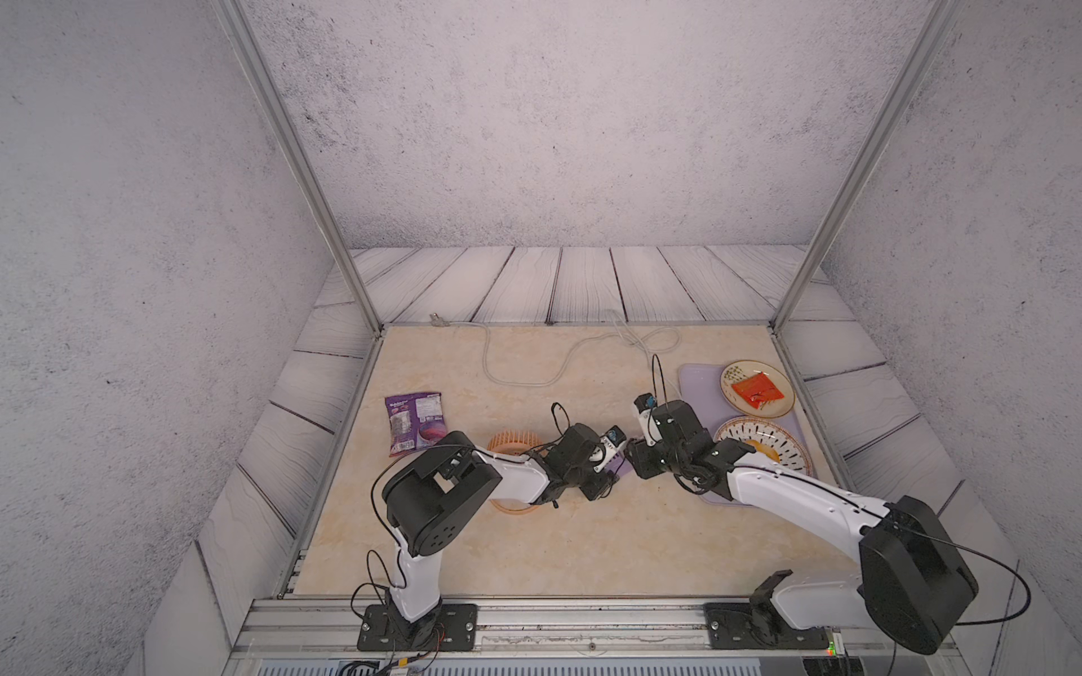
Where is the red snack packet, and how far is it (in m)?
(757, 389), 1.052 m
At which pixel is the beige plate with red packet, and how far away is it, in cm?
(756, 387), 106.4 cm
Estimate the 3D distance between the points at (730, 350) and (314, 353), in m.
1.057
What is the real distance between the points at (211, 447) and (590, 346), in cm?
84.1
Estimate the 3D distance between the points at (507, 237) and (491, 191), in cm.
12.5
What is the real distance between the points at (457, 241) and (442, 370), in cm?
33.7
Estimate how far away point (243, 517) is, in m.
0.749
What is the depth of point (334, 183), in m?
0.951
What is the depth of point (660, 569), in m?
0.819
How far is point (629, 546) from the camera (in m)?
0.839
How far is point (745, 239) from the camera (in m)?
1.065
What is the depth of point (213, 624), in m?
0.703
